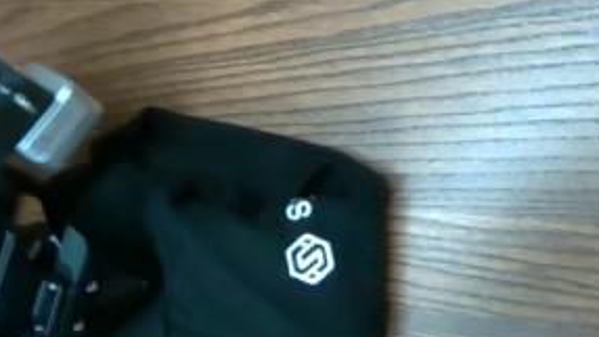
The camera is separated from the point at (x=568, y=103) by 34.7 centimeters.
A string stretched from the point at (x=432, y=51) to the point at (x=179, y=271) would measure 18.7 centimeters.
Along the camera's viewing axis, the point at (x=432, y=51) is 37.2 centimeters out.
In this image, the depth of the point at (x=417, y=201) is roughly 37.6 centimeters.
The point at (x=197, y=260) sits 38.4 centimeters from the camera.
